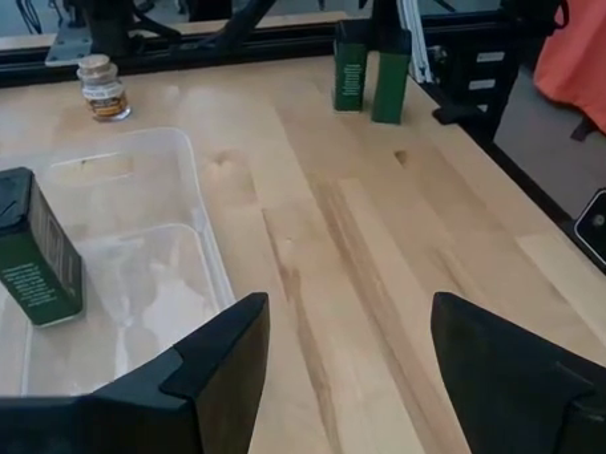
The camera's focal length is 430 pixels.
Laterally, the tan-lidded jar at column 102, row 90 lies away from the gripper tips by 227 mm left.
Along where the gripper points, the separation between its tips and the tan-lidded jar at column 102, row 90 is 377 mm.
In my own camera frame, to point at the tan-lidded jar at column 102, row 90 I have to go up.
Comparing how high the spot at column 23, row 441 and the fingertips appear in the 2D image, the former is lower.
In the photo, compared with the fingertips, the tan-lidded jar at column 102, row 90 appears higher.
